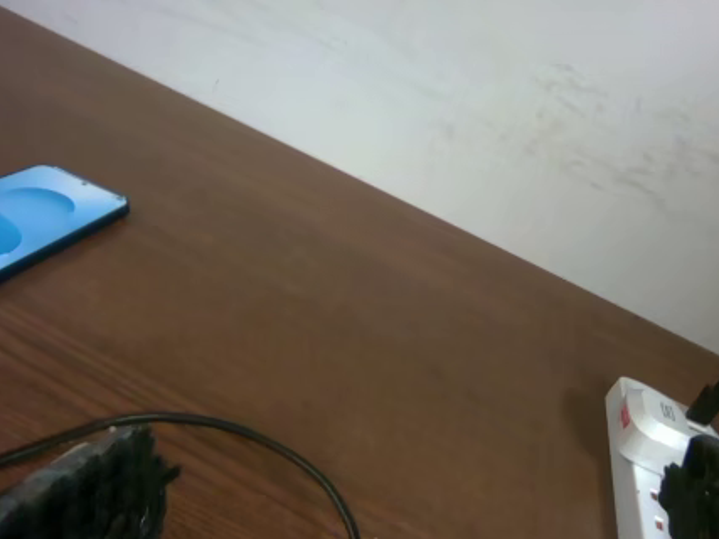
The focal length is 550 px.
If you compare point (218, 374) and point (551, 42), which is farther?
point (551, 42)

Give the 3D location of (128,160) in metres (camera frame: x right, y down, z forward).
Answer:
(-0.198, -0.095, 0.498)

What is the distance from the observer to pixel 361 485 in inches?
11.77

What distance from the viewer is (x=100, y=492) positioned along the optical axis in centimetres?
8.4

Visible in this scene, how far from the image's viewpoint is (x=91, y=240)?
0.396 m

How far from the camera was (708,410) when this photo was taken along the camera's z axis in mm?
345

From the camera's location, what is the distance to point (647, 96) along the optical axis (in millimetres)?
507

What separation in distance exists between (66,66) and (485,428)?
1.872 ft

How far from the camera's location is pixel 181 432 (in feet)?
0.963

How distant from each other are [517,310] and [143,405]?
341mm

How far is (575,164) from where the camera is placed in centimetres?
55.8

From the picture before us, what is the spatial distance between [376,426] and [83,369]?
0.539 ft

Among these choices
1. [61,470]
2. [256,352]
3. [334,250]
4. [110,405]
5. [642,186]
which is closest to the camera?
[61,470]

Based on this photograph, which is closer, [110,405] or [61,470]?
[61,470]

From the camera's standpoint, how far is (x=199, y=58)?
64.0cm

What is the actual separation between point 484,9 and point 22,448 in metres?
0.505

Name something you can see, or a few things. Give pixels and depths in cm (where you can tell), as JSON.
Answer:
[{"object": "black plug", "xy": [711, 403], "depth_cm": 34.4}, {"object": "socket", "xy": [649, 452], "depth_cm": 33.5}, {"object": "black cable", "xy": [293, 458]}]

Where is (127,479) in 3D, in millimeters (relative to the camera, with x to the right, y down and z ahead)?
(-36, 33, 91)
